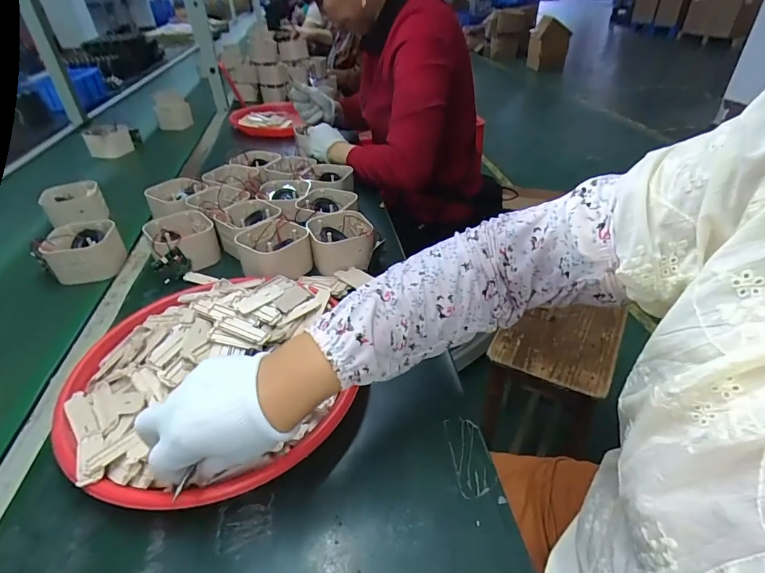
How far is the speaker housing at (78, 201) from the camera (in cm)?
75.1
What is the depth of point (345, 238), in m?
0.601
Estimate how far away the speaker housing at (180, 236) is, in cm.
63.7
